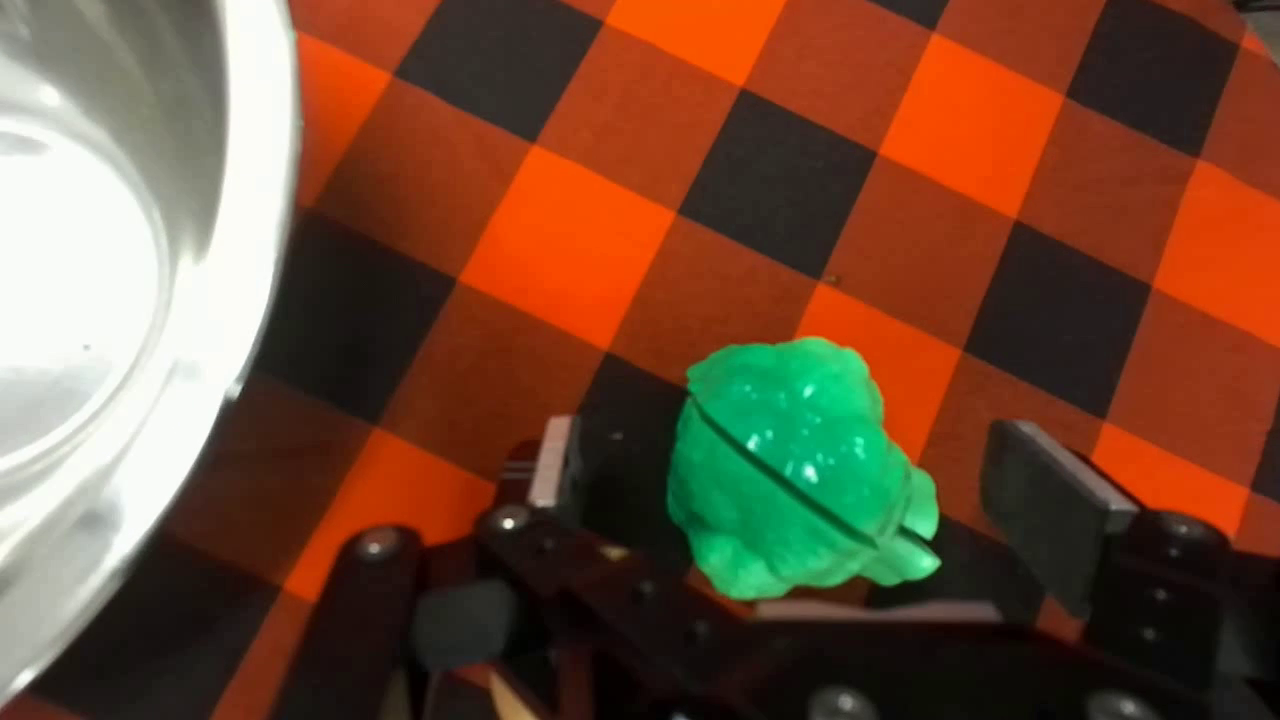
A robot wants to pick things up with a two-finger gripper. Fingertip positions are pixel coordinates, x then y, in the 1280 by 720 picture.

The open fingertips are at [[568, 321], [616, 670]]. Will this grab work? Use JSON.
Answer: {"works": false, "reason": "misses"}

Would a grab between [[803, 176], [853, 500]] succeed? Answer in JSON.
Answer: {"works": false, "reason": "finger_hits_object"}

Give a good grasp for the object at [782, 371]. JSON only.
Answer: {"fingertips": [[737, 299], [796, 640]]}

